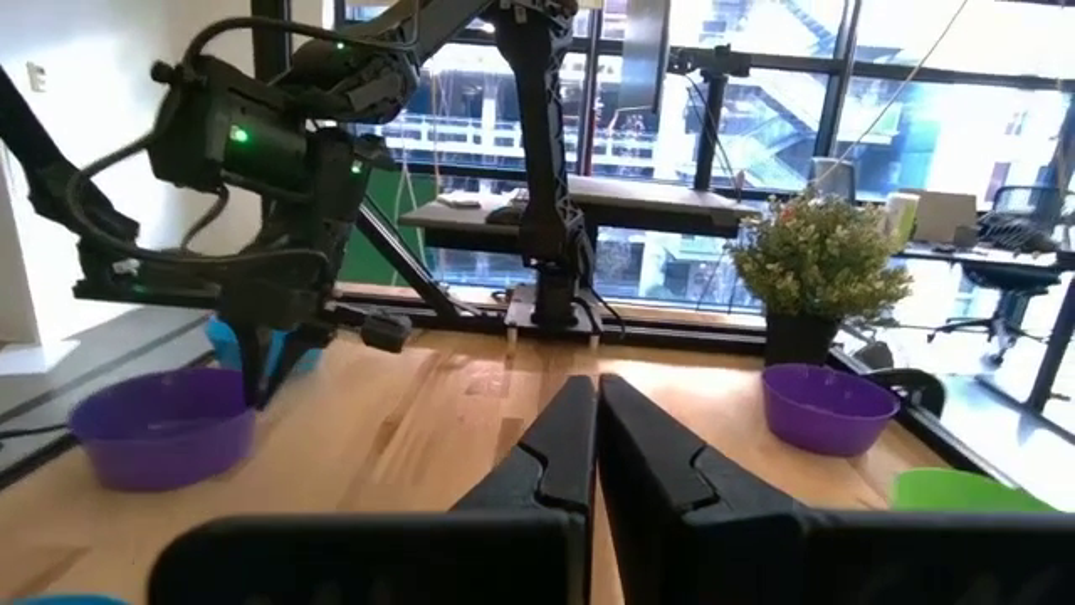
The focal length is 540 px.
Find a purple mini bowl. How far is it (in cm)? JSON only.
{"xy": [849, 419], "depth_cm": 47.5}
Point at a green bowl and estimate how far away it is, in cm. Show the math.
Pixel: (931, 488)
Opposite edges: (892, 489), (1028, 492)
Span in pixels = √((1028 - 892)² + (492 - 489)²) = 136 px
Actual span ≈ 9.6 cm
Depth = focal length · actual span / span in pixels = 540 · 9.6 / 136 = 38.1 cm
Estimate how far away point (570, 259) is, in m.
0.701
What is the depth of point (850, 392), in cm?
54.7
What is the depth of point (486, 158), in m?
3.401
